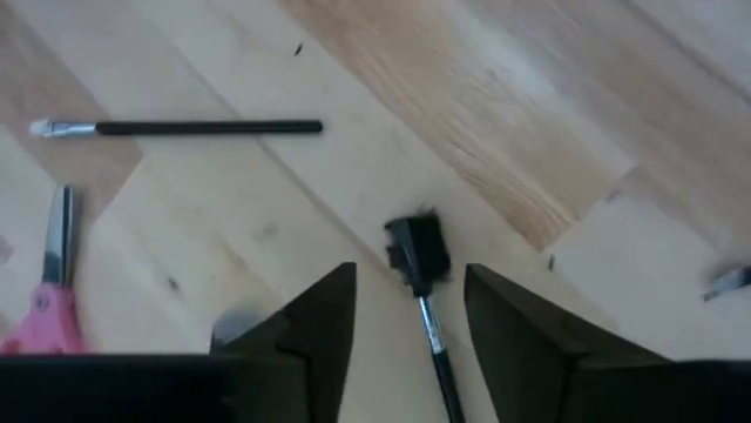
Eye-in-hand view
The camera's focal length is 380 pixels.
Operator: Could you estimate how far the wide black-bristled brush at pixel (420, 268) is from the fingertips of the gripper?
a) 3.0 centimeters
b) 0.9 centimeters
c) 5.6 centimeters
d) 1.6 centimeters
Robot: a
